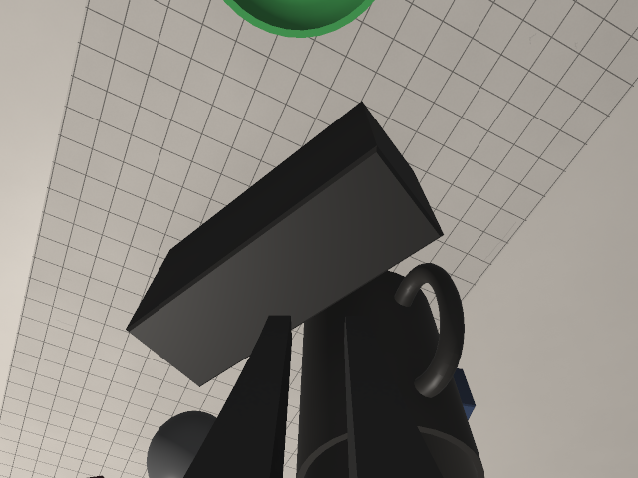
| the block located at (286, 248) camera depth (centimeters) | 18 |
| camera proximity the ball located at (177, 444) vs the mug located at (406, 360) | mug |
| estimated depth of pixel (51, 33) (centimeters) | 21 |
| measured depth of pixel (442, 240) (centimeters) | 26 |
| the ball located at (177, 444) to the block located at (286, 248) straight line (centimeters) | 18 |
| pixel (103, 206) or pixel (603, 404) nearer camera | pixel (103, 206) |
